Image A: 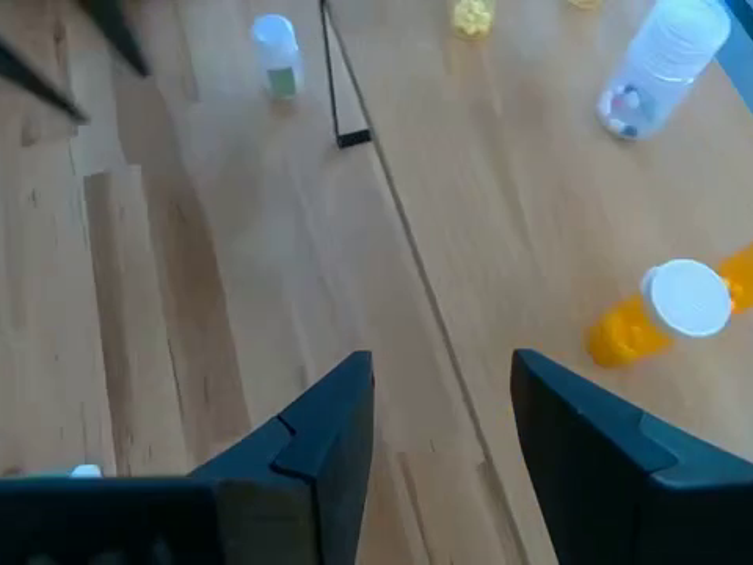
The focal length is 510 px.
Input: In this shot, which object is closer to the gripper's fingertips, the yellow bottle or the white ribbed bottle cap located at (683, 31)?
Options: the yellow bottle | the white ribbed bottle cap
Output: the yellow bottle
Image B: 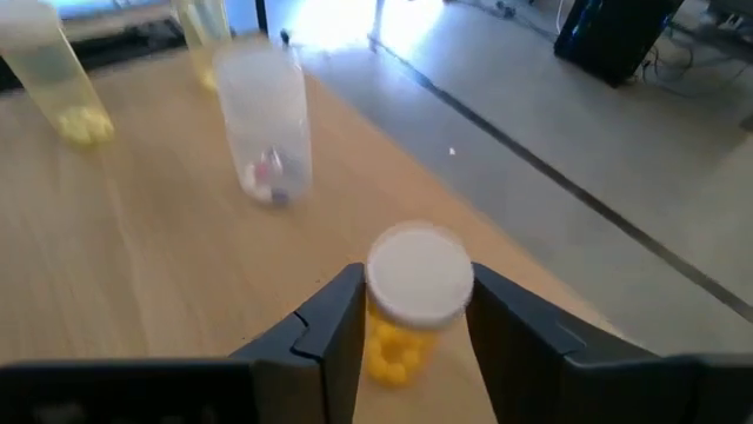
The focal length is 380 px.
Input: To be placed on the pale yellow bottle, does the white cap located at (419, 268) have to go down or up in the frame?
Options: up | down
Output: up
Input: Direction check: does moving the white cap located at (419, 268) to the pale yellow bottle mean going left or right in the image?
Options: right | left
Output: left
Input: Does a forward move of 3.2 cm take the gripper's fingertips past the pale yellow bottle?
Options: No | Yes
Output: No
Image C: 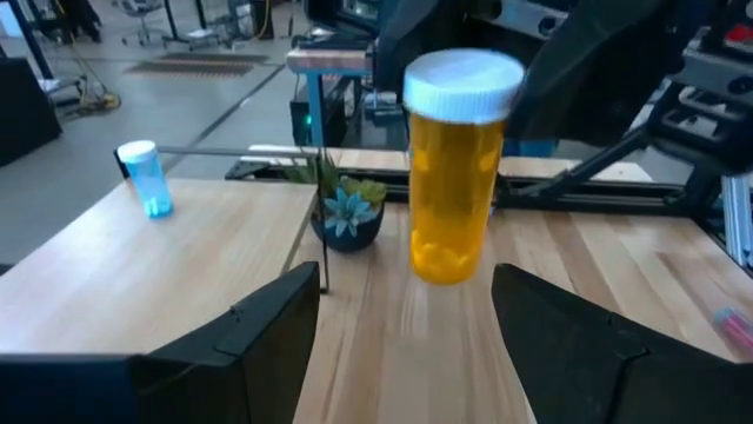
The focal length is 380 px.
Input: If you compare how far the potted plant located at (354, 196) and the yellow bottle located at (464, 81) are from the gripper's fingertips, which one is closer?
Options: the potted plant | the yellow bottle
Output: the yellow bottle
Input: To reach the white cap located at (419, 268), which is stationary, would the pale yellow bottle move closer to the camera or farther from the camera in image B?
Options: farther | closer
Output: closer
